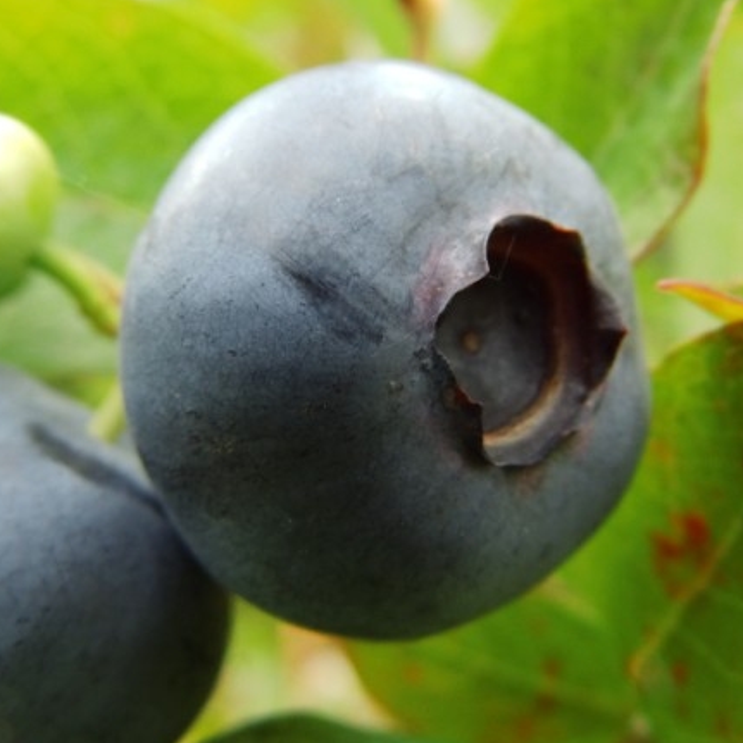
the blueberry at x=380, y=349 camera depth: 5 centimeters
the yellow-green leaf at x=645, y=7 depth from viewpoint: 6 centimeters
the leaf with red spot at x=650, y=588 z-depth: 6 centimeters
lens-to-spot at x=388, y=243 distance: 5 centimeters
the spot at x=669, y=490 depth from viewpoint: 6 centimeters
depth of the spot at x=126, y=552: 6 centimeters
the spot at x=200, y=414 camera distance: 5 centimeters
